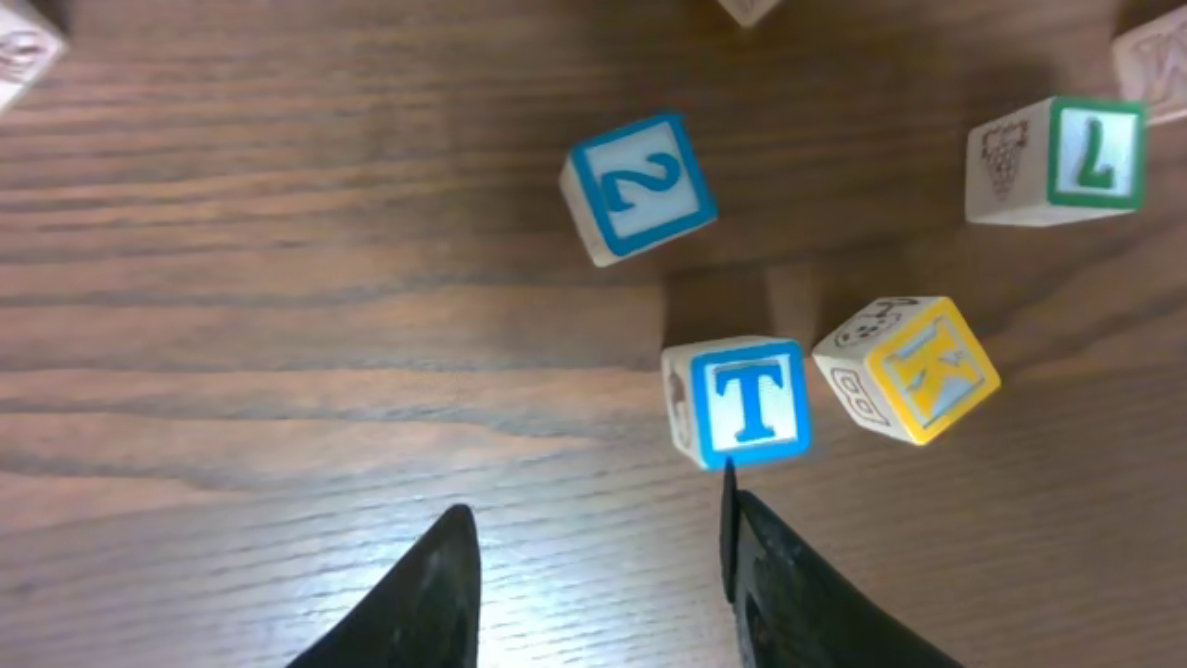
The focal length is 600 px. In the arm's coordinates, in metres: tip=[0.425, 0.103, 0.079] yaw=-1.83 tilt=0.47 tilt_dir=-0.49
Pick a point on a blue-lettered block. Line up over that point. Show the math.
Blue-lettered block: at (735, 390)
Where the gripper would land: (556, 455)
Error right in the image ≈ 0.044 m
Error up in the image ≈ 0.021 m
Image right, in the arm's axes = (cos(yaw), sin(yaw)) = (cos(-1.83), sin(-1.83)) = (-0.256, -0.967)
Image up, in the arm's axes = (-sin(yaw), cos(yaw)) = (0.967, -0.256)
Move = error right * image right + error up * image up = 0.044 * (-0.256, -0.967) + 0.021 * (0.967, -0.256) = (0.009, -0.048) m
Goal = tip + move = (0.425, 0.103) + (0.009, -0.048) = (0.434, 0.055) m
Length of the move = sqrt(0.009^2 + (-0.048)^2) = 0.049 m
Lined up before the move (within 0.02 m)? 0.049 >= 0.02, so no
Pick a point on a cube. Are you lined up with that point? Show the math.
Cube: at (633, 182)
Where the gripper would land: (556, 455)
Error right in the image ≈ 0.017 m
Error up in the image ≈ 0.073 m
Image right, in the arm's axes = (cos(yaw), sin(yaw)) = (cos(-1.83), sin(-1.83)) = (-0.256, -0.967)
Image up, in the arm's axes = (-sin(yaw), cos(yaw)) = (0.967, -0.256)
Move = error right * image right + error up * image up = 0.017 * (-0.256, -0.967) + 0.073 * (0.967, -0.256) = (0.066, -0.035) m
Goal = tip + move = (0.425, 0.103) + (0.066, -0.035) = (0.491, 0.068) m
Length of the move = sqrt(0.066^2 + (-0.035)^2) = 0.075 m
Lined up (within 0.02 m)? 0.075 >= 0.02, so no
